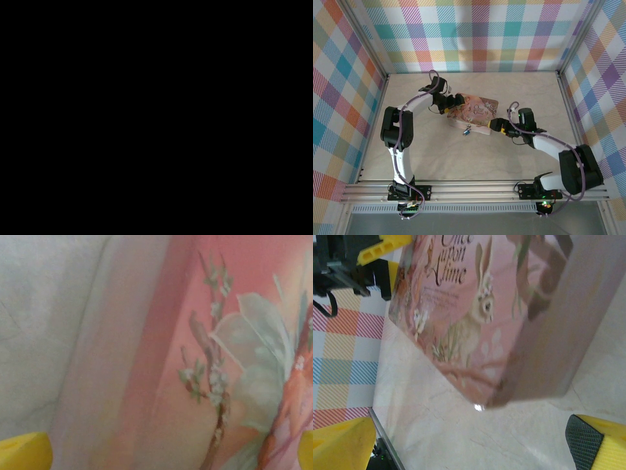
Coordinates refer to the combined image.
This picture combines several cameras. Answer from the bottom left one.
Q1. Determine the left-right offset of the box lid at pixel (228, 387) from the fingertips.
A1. right 16 millimeters

